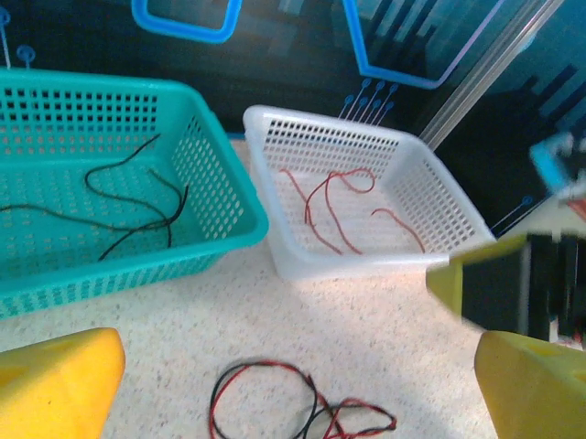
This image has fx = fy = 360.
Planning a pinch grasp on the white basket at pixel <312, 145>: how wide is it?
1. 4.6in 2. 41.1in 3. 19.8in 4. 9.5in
4. 9.5in
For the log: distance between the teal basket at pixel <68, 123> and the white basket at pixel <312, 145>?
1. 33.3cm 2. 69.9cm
1. 33.3cm
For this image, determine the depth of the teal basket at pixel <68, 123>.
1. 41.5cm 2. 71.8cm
1. 41.5cm
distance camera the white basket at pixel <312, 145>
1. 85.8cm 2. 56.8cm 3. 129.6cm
2. 56.8cm
